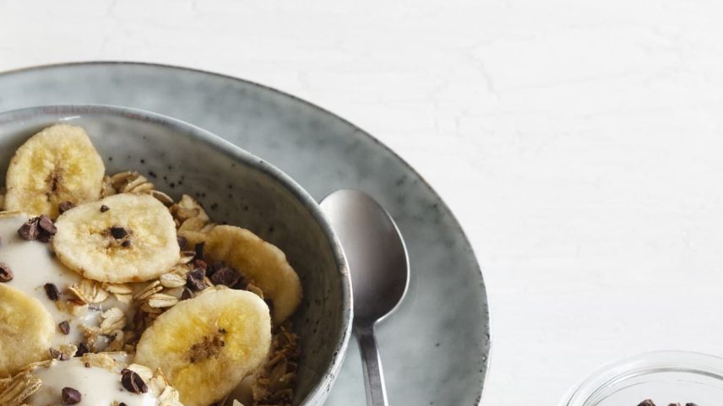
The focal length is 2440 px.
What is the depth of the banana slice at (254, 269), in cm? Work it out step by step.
Opposite edges: (212, 227), (298, 306)
Real size ≈ 3.7 cm
Size in the image = sqrt((298 - 212)^2 + (306 - 227)^2) = 117 px
Distance = focal length * real size / size in the image = 2440 * 3.7 / 117 = 77.2 cm
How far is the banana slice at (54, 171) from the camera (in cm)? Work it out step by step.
Opposite edges: (6, 171), (104, 171)
Real size ≈ 3.2 cm
Size in the image = 104 - 6 = 98 px
Distance = focal length * real size / size in the image = 2440 * 3.2 / 98 = 79.7 cm
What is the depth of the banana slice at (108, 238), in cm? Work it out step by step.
Opposite edges: (52, 239), (177, 239)
Real size ≈ 4.0 cm
Size in the image = 177 - 52 = 125 px
Distance = focal length * real size / size in the image = 2440 * 4.0 / 125 = 78.1 cm
